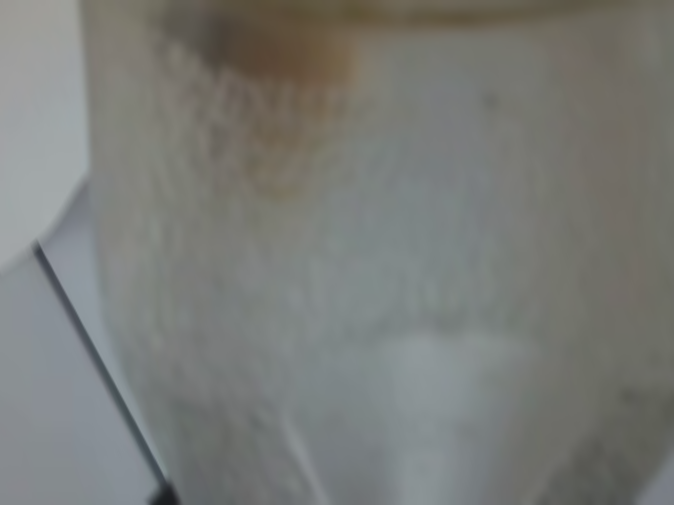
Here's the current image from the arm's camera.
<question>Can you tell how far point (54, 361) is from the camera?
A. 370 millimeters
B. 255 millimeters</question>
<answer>A</answer>
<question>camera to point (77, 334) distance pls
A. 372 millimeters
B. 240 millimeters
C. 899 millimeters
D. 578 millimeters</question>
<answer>A</answer>
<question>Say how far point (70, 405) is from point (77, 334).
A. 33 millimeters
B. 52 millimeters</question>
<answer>A</answer>
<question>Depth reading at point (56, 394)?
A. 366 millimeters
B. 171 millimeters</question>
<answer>A</answer>
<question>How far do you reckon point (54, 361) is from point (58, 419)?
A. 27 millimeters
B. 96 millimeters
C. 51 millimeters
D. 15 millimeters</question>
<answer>A</answer>
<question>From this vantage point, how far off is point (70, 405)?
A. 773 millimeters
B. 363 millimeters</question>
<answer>B</answer>
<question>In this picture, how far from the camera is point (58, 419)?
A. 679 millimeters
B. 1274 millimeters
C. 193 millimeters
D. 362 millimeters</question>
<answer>D</answer>
